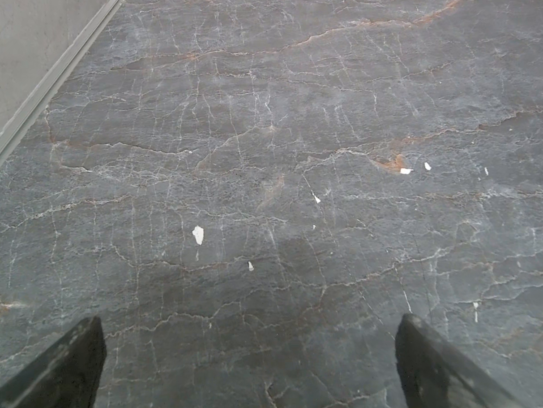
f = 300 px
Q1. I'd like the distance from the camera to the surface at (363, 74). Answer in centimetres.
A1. 23.2

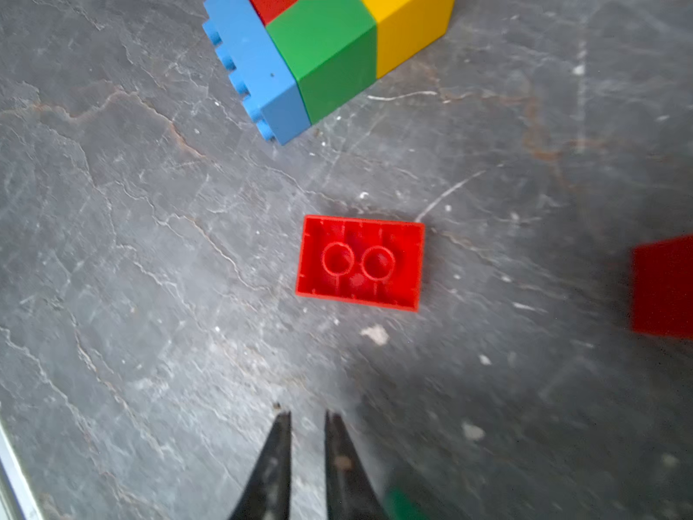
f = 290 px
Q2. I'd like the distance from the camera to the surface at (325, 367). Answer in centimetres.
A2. 13.3

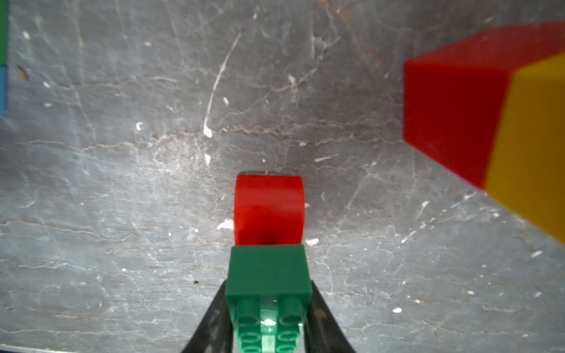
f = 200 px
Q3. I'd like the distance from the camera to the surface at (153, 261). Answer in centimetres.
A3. 12.4

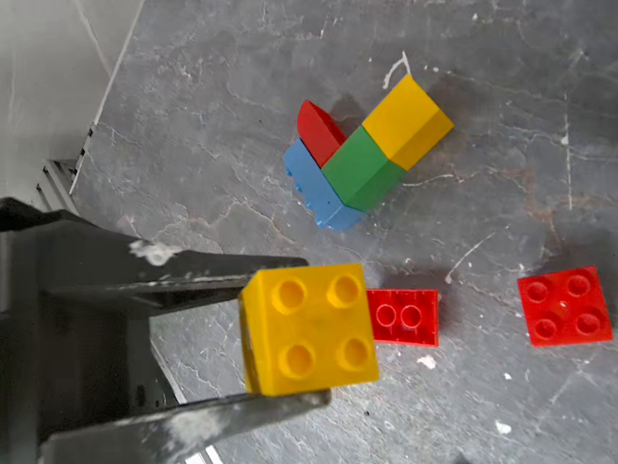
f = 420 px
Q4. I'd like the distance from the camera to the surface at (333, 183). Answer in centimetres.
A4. 28.7

